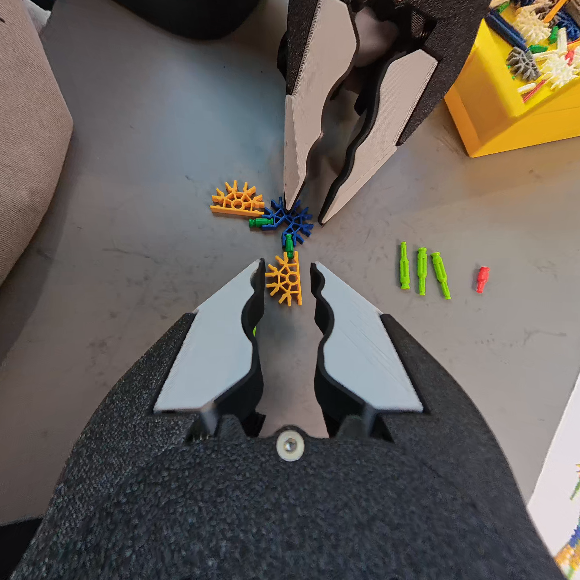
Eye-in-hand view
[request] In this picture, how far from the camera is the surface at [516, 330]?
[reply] Approximately 193mm.
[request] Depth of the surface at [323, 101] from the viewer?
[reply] Its depth is about 134mm.
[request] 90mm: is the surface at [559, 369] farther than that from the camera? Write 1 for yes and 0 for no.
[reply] 1
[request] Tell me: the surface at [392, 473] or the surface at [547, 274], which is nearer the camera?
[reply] Closer: the surface at [392, 473]
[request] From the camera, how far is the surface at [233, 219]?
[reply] About 177mm.
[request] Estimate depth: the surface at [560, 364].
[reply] Estimated at 193mm.
